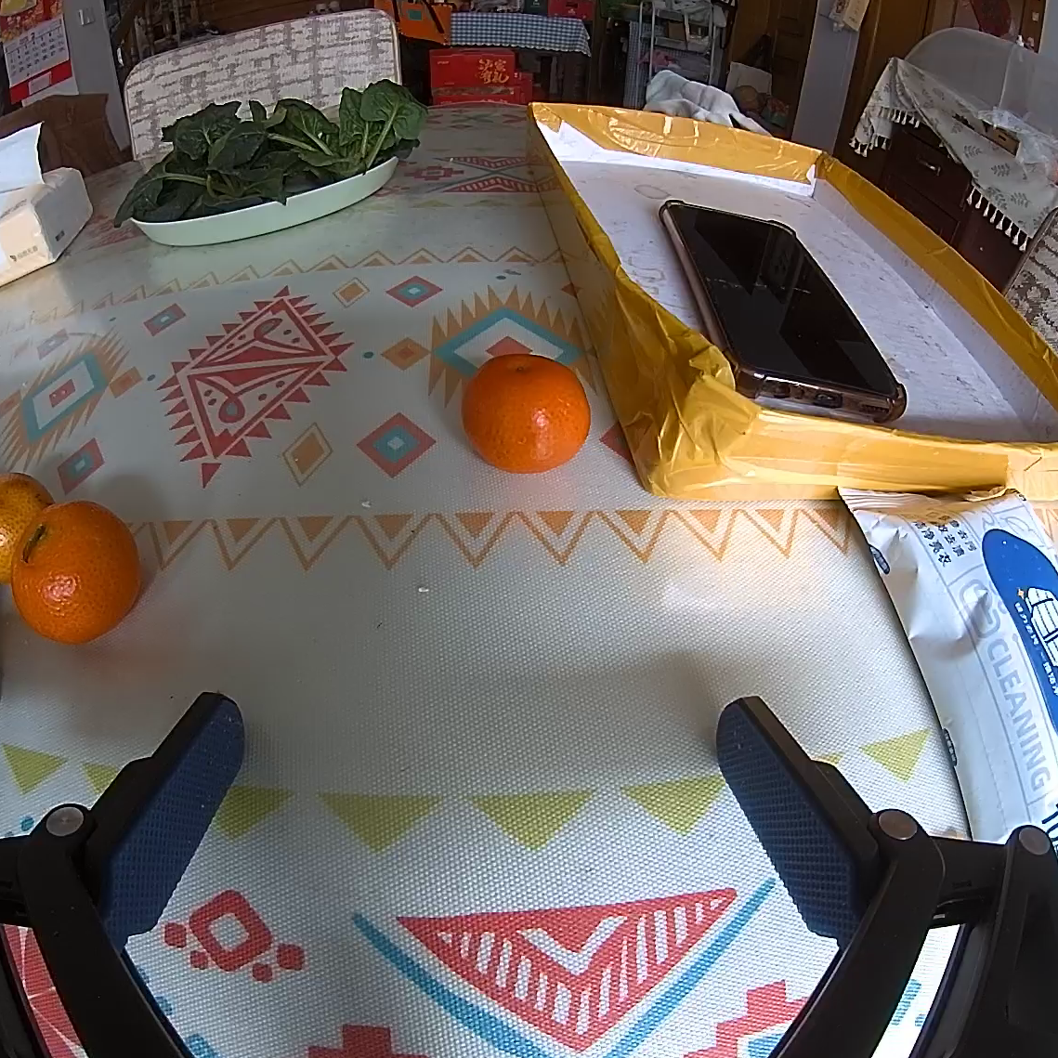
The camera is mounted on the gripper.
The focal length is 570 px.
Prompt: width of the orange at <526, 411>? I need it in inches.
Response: 1.3 inches

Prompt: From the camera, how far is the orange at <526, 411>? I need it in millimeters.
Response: 137 millimeters

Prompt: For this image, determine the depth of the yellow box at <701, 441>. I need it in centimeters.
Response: 12.4 centimeters

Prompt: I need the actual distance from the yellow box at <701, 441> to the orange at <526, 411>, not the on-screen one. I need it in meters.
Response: 0.043 meters

